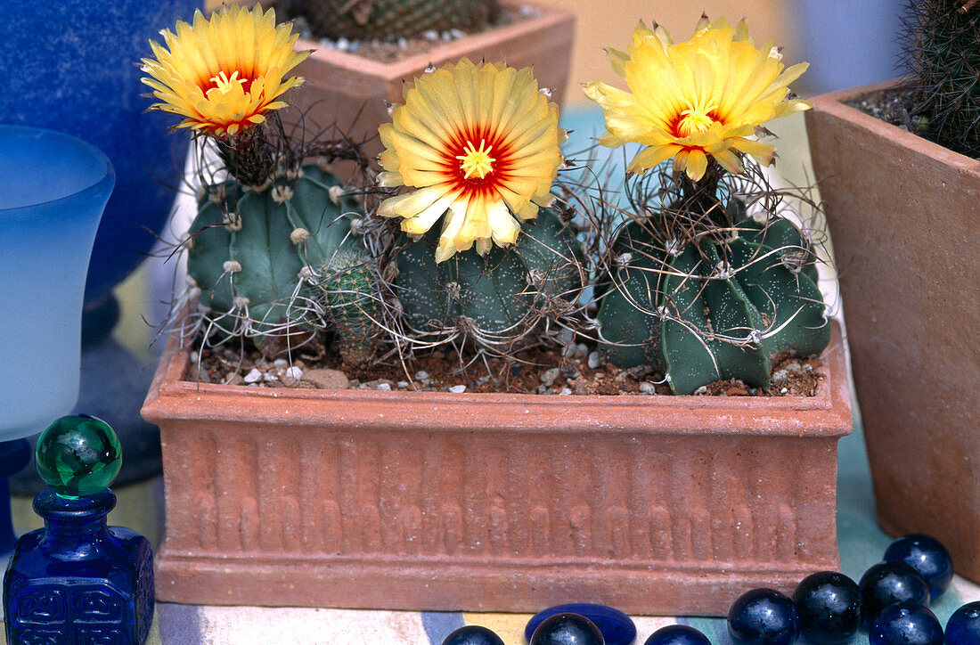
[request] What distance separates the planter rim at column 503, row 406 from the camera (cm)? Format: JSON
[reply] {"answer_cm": 56.1}
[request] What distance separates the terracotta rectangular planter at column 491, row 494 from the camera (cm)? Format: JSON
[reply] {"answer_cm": 57.3}
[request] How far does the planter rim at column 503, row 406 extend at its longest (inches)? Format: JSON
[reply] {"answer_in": 9.7}
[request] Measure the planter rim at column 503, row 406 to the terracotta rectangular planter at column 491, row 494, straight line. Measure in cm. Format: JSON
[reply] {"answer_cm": 3.5}
